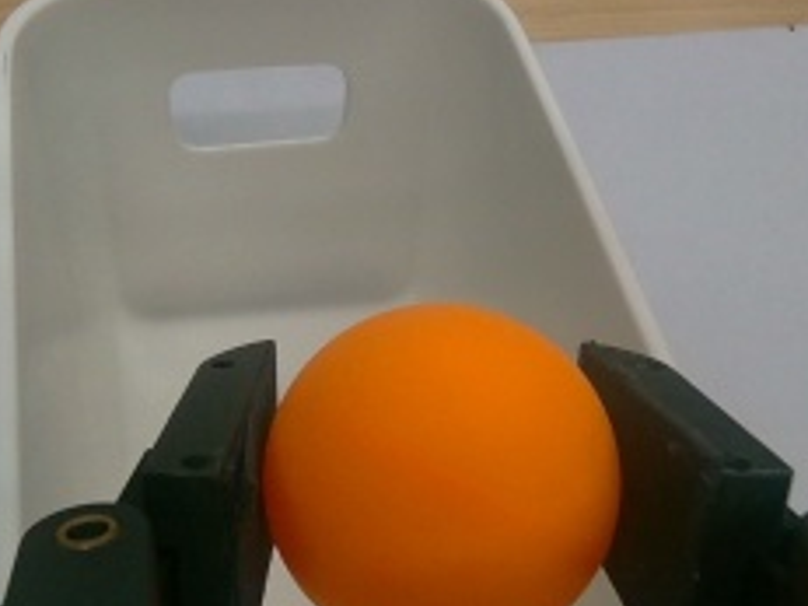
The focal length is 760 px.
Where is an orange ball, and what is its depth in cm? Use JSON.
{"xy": [445, 485], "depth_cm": 8.1}
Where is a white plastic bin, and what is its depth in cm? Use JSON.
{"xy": [183, 246], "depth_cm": 20.6}
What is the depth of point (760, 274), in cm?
25.2
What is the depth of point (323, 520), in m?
0.08
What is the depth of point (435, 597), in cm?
8.2
